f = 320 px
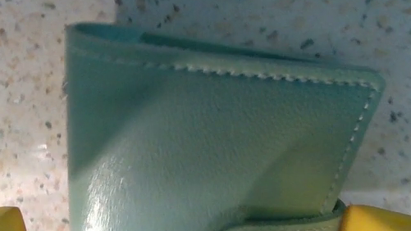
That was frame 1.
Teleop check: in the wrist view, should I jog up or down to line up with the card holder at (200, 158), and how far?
up by 0.030 m
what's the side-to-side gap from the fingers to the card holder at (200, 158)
right by 0.004 m
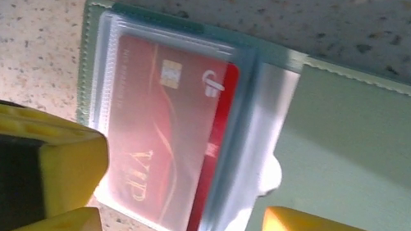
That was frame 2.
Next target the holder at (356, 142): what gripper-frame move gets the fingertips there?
right by 0.063 m / up by 0.010 m / forward by 0.028 m
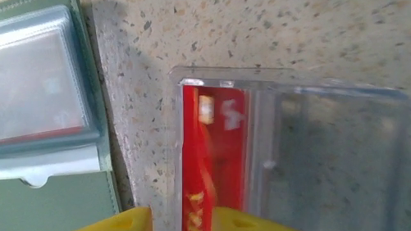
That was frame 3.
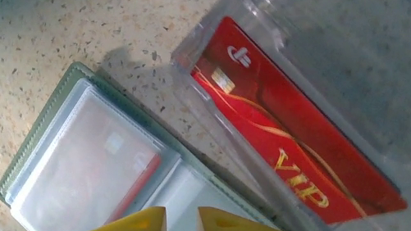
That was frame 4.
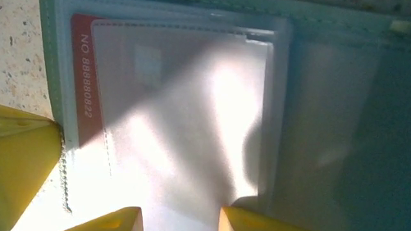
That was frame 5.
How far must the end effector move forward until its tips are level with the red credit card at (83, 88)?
0.030 m
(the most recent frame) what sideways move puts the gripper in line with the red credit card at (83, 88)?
left by 0.032 m
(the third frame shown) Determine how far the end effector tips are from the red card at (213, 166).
0.035 m
